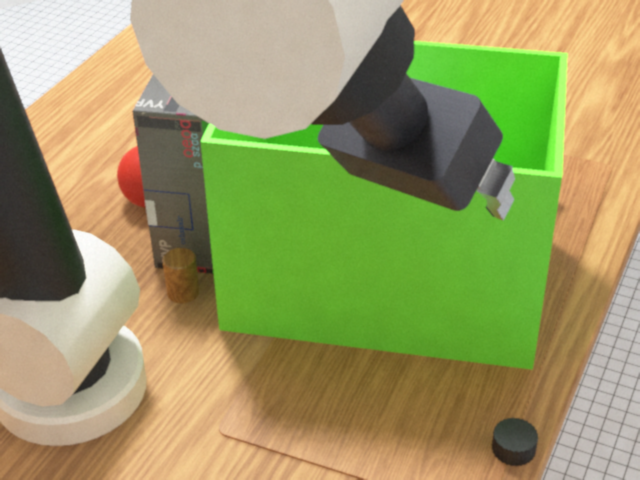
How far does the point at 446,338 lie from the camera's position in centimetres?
102.6

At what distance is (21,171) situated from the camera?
850 mm

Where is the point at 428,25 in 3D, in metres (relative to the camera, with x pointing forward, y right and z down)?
(1.546, 0.151, -0.298)

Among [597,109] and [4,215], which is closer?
[4,215]

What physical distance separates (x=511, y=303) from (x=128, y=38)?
77.2cm

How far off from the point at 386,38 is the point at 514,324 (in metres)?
0.50

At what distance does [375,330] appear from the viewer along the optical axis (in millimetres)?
1037

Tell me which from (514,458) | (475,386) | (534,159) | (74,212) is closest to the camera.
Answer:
(514,458)

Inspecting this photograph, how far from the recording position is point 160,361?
1.05 metres

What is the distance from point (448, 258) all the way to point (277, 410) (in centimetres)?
20.5

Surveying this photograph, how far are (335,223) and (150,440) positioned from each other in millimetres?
250

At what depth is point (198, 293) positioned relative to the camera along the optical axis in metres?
1.12

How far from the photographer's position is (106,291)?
947mm

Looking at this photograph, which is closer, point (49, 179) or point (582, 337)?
point (49, 179)

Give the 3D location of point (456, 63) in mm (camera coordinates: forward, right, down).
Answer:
(1064, 131, -169)

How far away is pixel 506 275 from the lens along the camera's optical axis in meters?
0.96

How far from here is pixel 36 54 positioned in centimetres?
294.9
